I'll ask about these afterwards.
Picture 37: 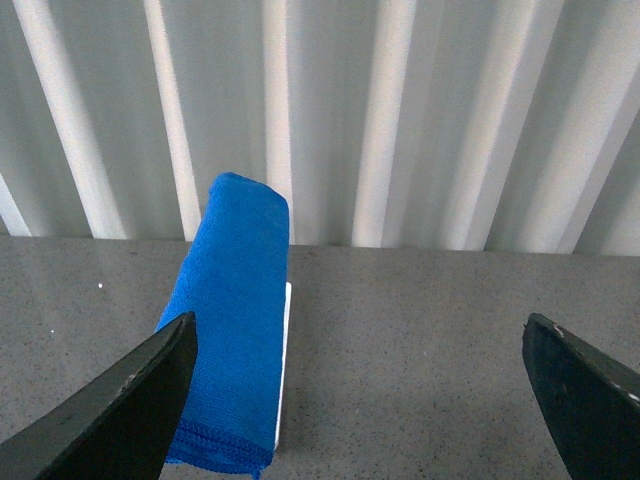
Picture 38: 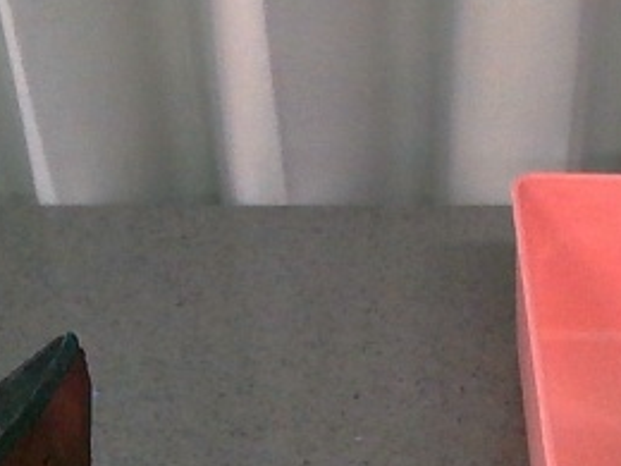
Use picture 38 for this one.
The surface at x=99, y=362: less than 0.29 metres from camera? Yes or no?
no
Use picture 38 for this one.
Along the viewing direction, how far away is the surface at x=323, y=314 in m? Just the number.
0.579
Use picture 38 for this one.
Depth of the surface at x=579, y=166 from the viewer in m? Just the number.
0.669
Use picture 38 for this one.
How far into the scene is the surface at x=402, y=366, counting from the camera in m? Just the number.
0.537
